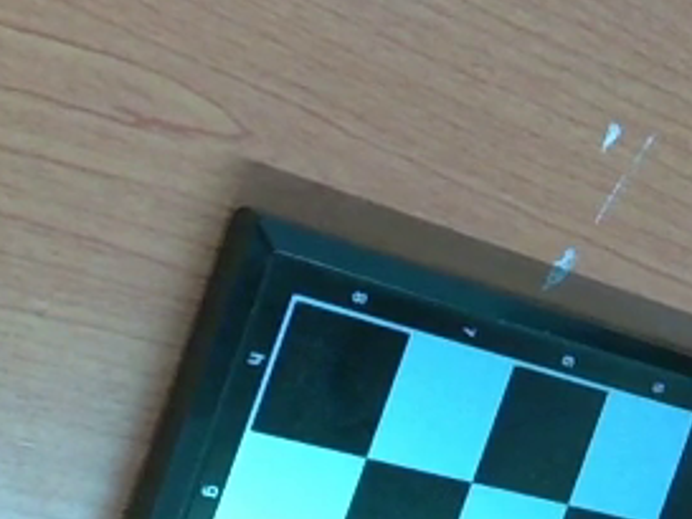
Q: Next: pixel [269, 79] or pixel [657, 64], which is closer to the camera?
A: That's pixel [269, 79].
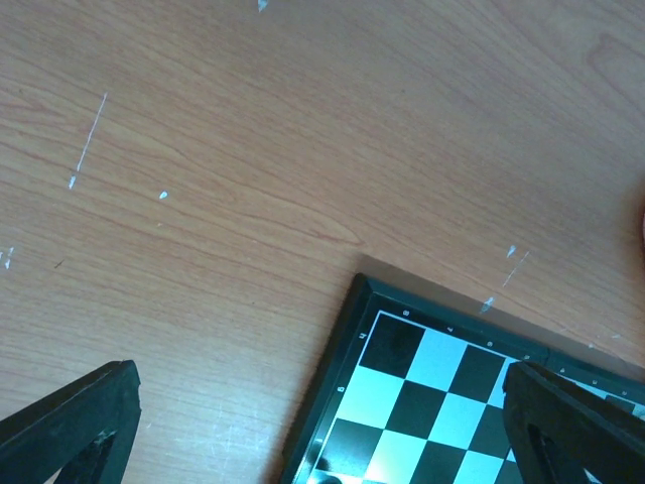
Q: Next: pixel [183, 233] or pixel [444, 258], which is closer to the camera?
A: That's pixel [183, 233].
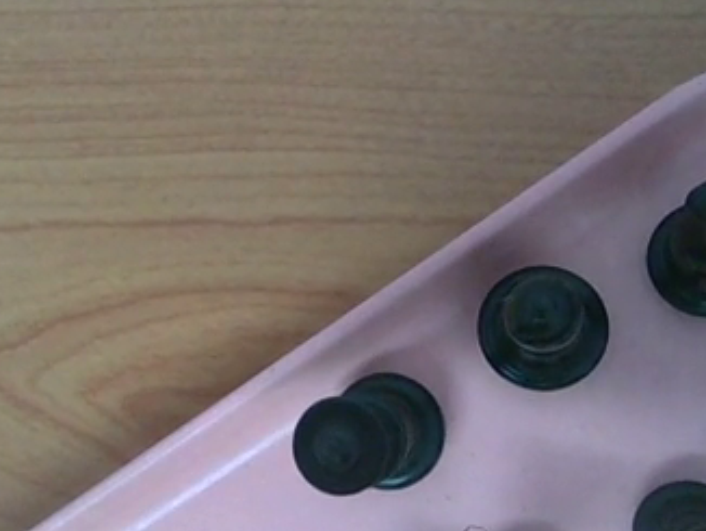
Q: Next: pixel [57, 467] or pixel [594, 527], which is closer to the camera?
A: That's pixel [594, 527].
